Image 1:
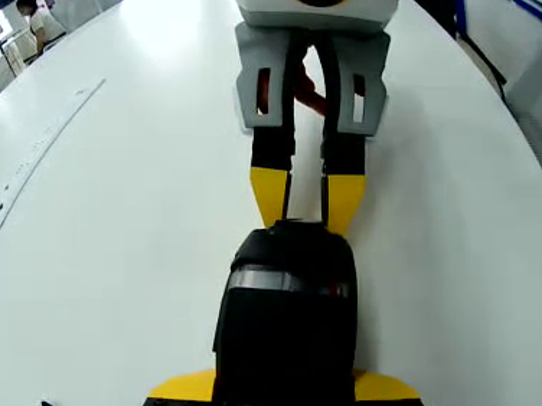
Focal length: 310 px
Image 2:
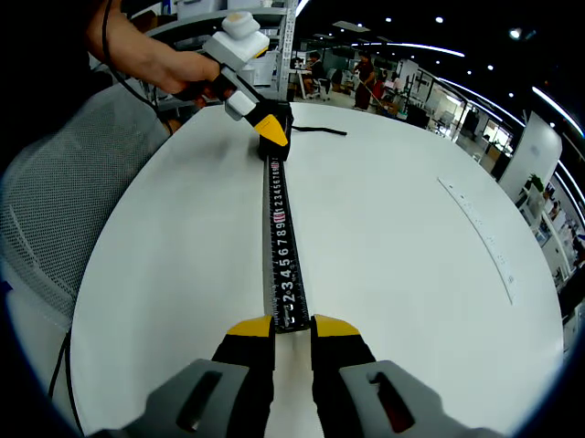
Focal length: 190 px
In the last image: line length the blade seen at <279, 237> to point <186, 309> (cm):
9.8
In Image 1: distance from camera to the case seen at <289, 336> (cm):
7.7
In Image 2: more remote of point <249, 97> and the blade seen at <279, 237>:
point <249, 97>
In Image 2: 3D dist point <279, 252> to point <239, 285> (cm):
4.3
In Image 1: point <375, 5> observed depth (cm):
11.2
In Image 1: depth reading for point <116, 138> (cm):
29.0
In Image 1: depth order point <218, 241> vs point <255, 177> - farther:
point <218, 241>
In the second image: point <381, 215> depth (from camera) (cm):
21.5
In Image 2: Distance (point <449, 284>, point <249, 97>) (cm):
32.4
